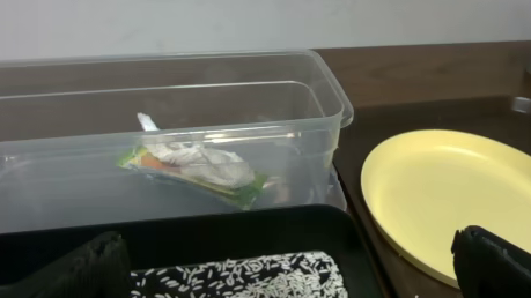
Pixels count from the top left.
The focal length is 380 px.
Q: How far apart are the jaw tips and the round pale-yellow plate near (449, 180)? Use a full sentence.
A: The round pale-yellow plate is located 29.9 centimetres from the end effector's fingertips.
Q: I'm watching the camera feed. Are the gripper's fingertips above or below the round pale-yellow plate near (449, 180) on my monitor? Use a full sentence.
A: In the picture, the gripper's fingertips are below the round pale-yellow plate near (449, 180).
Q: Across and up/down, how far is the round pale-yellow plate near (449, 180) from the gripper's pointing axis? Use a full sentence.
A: The in-plane displacement from the gripper axis to the round pale-yellow plate near (449, 180) amounts to 15.1 centimetres right and 13.7 centimetres down.
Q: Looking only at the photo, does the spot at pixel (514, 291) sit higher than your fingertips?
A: No.
